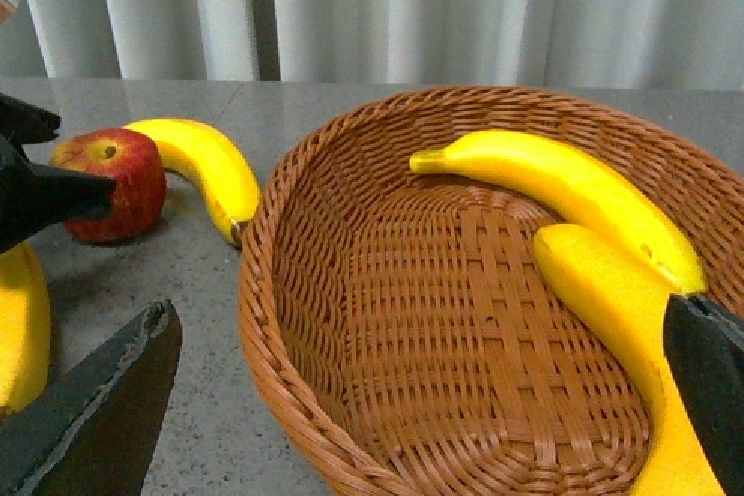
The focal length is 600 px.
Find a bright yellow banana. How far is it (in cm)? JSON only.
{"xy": [553, 172], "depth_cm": 37.3}
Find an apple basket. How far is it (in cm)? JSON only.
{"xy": [439, 388], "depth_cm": 27.1}
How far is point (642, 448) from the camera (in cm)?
24.3
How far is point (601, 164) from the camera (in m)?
0.371
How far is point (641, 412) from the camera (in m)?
0.258
